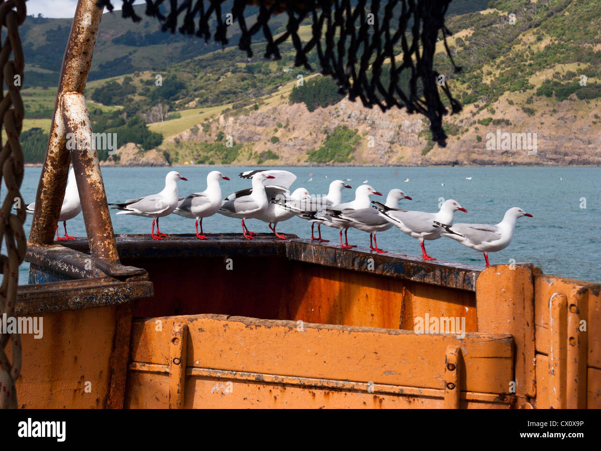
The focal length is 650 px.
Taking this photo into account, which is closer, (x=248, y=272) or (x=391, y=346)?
(x=391, y=346)

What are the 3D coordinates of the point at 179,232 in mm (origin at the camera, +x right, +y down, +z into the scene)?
(-10435, 590, 55598)

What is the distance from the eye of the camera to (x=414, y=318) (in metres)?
5.82

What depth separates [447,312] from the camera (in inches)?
216

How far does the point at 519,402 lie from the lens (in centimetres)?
410

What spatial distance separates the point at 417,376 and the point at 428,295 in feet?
5.32

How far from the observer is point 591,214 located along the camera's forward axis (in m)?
66.6

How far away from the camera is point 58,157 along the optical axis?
5.44m

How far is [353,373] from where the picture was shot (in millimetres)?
4258

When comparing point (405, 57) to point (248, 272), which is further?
point (248, 272)

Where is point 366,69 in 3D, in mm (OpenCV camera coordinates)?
(234, -558, 2305)

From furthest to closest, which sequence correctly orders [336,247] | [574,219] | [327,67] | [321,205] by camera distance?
[574,219], [321,205], [336,247], [327,67]

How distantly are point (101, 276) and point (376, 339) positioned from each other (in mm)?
1984

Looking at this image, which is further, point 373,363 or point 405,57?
point 373,363

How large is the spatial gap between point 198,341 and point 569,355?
2.38 m

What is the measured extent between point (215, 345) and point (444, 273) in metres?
2.06

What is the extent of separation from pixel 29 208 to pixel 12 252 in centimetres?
635

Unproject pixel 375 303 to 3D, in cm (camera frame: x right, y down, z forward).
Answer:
(72, 75, 621)

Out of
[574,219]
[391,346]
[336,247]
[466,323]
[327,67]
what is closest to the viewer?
[327,67]

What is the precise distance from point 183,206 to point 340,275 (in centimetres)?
278

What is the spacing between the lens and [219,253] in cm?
697

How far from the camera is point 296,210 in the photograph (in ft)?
25.5

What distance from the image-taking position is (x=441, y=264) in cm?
545
